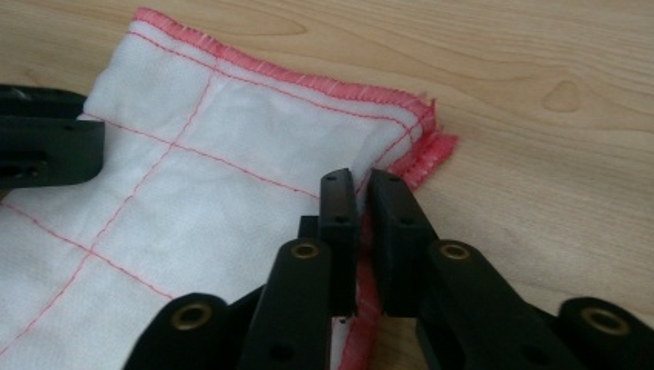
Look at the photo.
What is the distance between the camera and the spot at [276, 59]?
about 14.4cm
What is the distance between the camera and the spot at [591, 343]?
about 5.1cm
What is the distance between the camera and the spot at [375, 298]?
about 8.5cm
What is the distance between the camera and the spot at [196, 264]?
about 9.0cm
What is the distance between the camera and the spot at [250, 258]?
about 9.0cm
